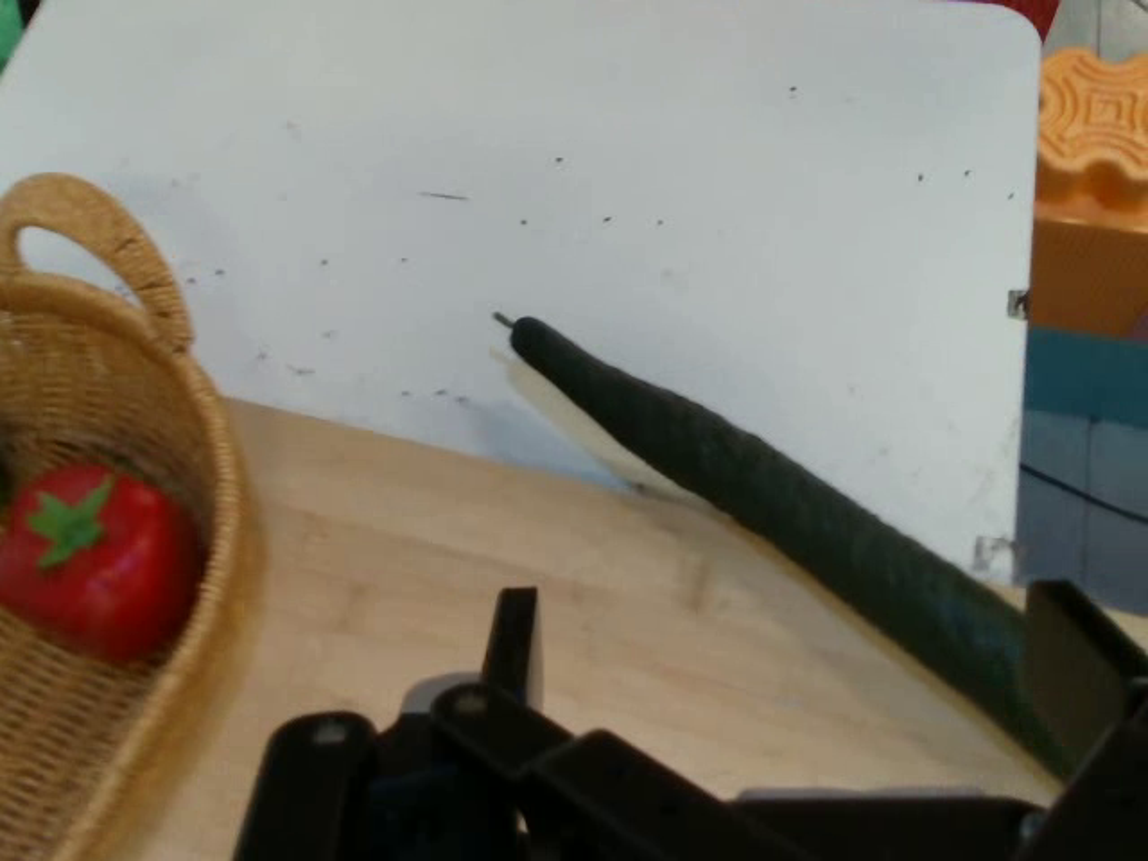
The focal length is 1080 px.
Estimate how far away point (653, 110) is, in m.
0.606
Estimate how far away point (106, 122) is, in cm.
64.1
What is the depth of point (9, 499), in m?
0.503
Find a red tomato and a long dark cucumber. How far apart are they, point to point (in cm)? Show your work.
Red tomato: at (97, 551), depth ~ 42.0 cm
Long dark cucumber: at (939, 614), depth ~ 40.9 cm
Difference in the image plane ~ 32.0 cm
Depth difference = 42.0 - 40.9 = 1.1 cm
Distance = sqrt(difference in the image plane**2 + depth difference**2) = sqrt(32.0**2 + 1.1**2) = 32.0 cm
